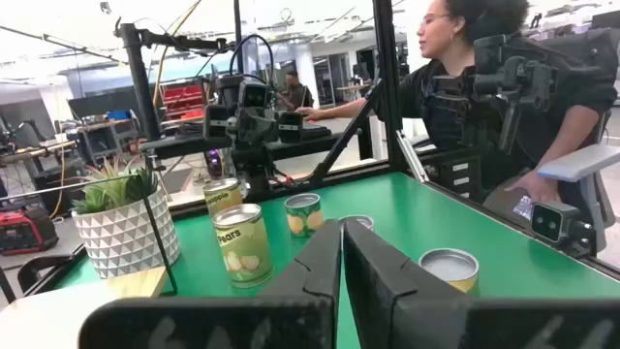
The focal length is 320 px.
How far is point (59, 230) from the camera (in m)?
3.304
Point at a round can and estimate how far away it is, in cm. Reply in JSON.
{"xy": [237, 221], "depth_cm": 40.4}
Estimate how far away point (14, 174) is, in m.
3.785
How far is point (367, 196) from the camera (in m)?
0.688
